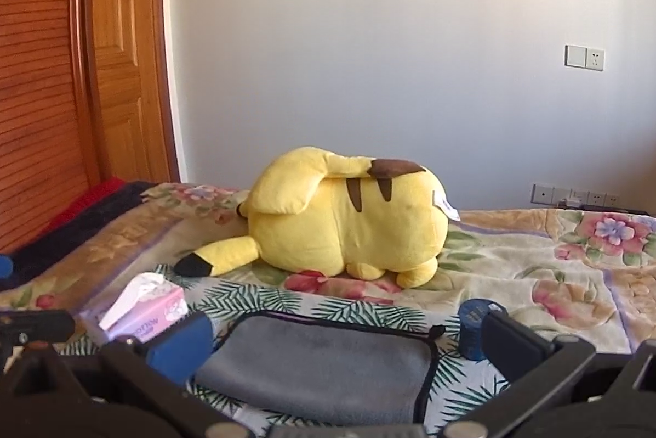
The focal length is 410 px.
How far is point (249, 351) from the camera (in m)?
0.510
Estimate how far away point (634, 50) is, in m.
1.206
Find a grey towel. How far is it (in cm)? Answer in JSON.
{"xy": [320, 370], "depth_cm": 48.1}
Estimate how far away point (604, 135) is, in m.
1.379
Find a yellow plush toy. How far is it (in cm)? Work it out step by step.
Position in the image: (323, 212)
Opposite edges: (314, 270), (321, 149)
Size in the image = √((321 - 314)² + (270 - 149)²) = 121 px
True size ≈ 21.9 cm
Depth = focal length · true size / size in the image = 410 · 21.9 / 121 = 74.2 cm
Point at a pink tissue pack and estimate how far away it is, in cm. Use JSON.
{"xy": [149, 303], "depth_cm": 53.3}
